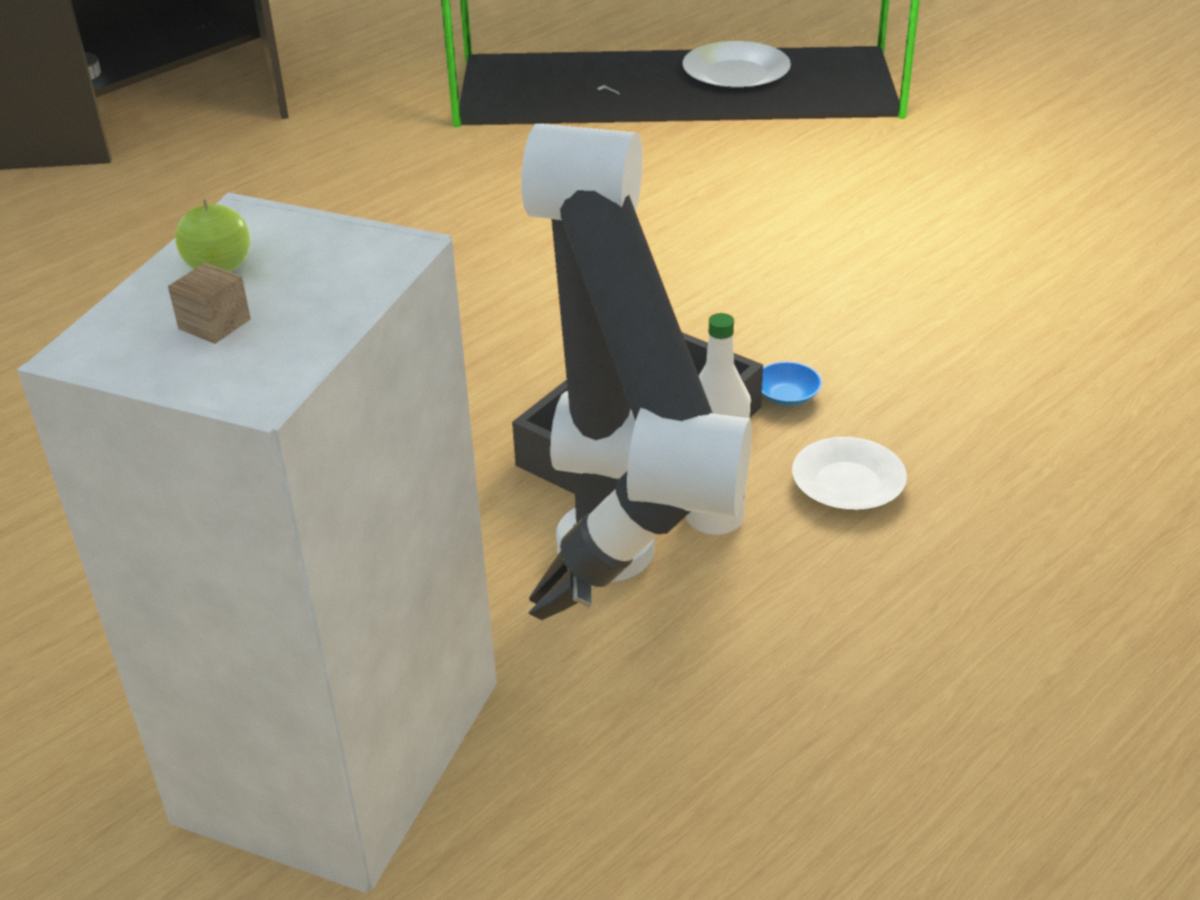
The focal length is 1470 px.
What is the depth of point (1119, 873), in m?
1.466
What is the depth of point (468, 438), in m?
1.449
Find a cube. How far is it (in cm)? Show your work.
Pixel: (209, 302)
Edge pixels: (200, 265), (219, 340)
Apparent span = sqrt((219 - 200)**2 + (340 - 265)**2) = 77 px
Actual span ~ 6.5 cm
Distance = focal length * actual span / apparent span = 1470 * 6.5 / 77 = 124.1 cm
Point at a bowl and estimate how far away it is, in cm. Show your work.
Pixel: (790, 383)
Edge pixels: (763, 383), (821, 383)
Apparent span = 821 - 763 = 58 px
Actual span ~ 8.2 cm
Distance = focal length * actual span / apparent span = 1470 * 8.2 / 58 = 207.8 cm
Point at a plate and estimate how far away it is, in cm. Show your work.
Pixel: (849, 473)
Edge pixels: (793, 473), (905, 473)
Apparent span = 905 - 793 = 112 px
Actual span ~ 14.6 cm
Distance = focal length * actual span / apparent span = 1470 * 14.6 / 112 = 191.6 cm
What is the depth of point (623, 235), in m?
1.417
